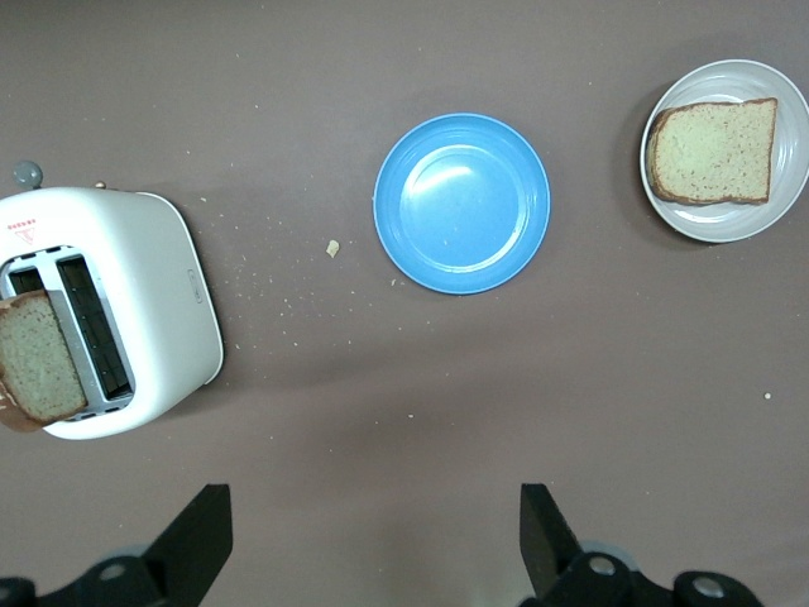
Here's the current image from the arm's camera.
Would pulling the white toaster to the right bring it closer to the centre of the photo?
Answer:
yes
A puck slides from the white toaster horizontally toward the right border of the image. Will it go over the image's central vertical line?
Answer:
yes
